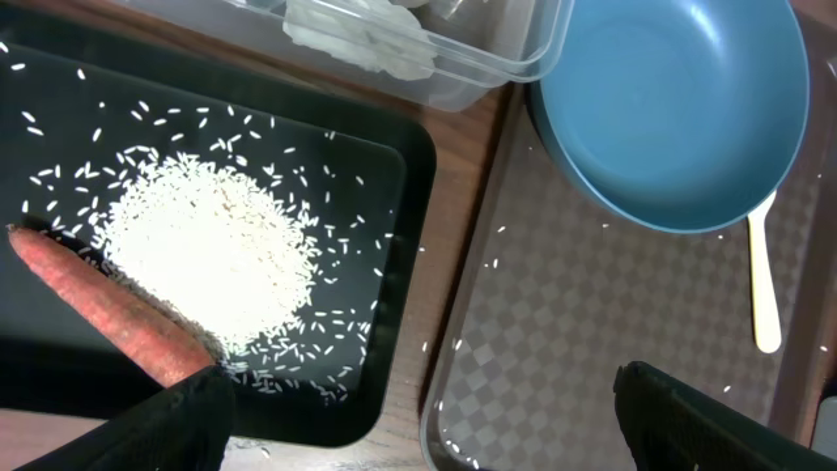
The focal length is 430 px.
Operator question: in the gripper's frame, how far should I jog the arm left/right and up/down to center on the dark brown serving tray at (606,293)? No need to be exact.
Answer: 13 centimeters right; 10 centimeters down.
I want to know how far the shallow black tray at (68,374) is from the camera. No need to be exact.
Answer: 23 centimeters.
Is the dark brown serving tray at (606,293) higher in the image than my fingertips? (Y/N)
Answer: Y.
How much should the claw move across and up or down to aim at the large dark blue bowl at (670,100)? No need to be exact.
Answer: 19 centimeters right; 2 centimeters up.
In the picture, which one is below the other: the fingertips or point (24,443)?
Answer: Point (24,443).
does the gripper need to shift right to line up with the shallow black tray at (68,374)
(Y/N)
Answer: N.
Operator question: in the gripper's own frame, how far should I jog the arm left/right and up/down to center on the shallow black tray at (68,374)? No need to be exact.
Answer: 20 centimeters left; 10 centimeters down.
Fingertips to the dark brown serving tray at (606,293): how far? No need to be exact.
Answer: 25 centimeters.
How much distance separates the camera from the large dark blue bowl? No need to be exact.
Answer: 32 centimeters.
